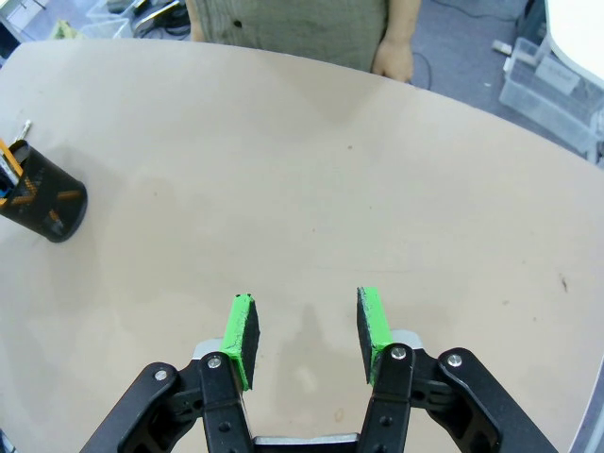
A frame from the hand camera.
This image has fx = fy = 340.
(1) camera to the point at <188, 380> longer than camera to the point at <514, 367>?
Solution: no
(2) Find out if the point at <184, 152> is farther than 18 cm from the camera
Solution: yes
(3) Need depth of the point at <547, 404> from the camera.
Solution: 21.5 cm
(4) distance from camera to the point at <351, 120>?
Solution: 31.6 cm
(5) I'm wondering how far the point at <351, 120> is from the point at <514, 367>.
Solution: 26.9 cm
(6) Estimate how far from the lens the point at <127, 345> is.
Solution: 28.1 cm
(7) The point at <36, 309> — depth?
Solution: 30.9 cm
